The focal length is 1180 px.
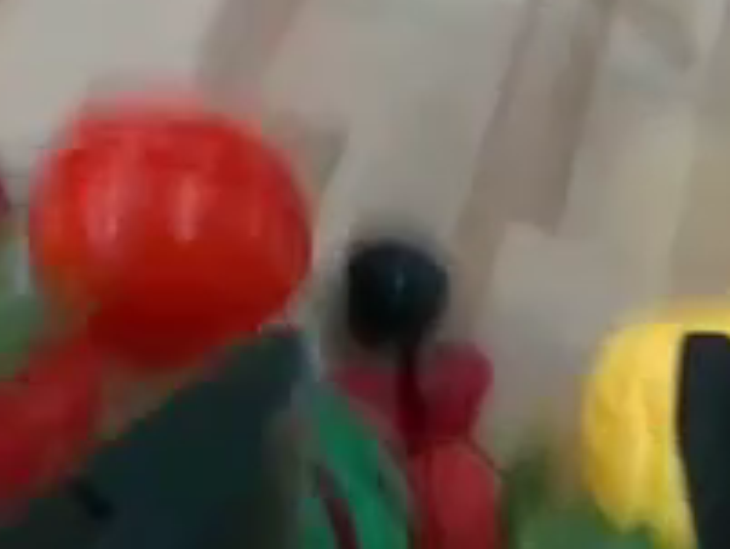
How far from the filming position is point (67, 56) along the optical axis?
0.278 metres

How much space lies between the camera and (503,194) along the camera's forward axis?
0.978 ft

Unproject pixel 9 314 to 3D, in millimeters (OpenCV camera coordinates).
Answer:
(-60, 6, 201)

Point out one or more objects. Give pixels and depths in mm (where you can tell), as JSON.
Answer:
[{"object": "yellow lemon", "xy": [659, 412]}, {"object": "red tomato", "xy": [168, 223], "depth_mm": 209}]

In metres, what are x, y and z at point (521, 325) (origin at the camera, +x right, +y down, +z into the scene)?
(0.038, 0.012, 0.285)

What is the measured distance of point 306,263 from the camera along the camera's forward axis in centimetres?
22.9

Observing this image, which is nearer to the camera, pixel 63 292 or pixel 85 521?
pixel 85 521

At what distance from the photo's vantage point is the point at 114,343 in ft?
0.686

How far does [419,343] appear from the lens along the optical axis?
0.255m

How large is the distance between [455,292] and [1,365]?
119 millimetres

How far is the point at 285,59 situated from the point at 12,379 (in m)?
0.127

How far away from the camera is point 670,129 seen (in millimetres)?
321

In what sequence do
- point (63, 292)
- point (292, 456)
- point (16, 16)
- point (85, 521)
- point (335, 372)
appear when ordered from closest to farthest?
point (85, 521)
point (292, 456)
point (63, 292)
point (335, 372)
point (16, 16)

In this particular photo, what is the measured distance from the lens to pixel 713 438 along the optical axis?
97 mm

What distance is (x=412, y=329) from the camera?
10.00 inches

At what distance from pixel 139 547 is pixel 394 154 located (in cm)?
23.2

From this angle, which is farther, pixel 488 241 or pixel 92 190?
pixel 488 241
